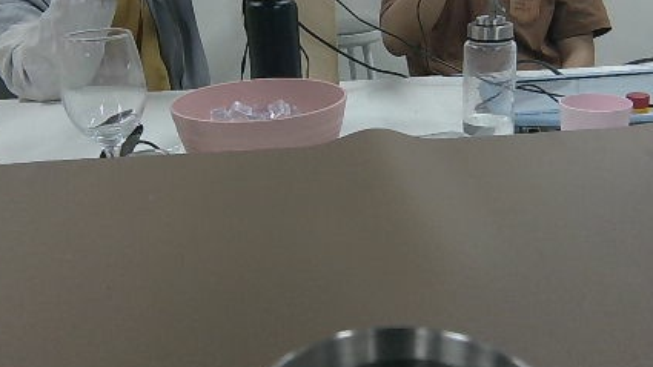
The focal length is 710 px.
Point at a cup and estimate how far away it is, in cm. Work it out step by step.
Location: (583, 111)
Endpoints: (560, 112), (630, 112)
Size in the image = 630 − 560 = 70 px
Actual size ≈ 7.2 cm
Depth = focal length × actual size / size in the image = 710 × 7.2 / 70 = 73.0 cm
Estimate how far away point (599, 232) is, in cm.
42.1
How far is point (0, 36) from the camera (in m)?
1.302
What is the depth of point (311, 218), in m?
0.457
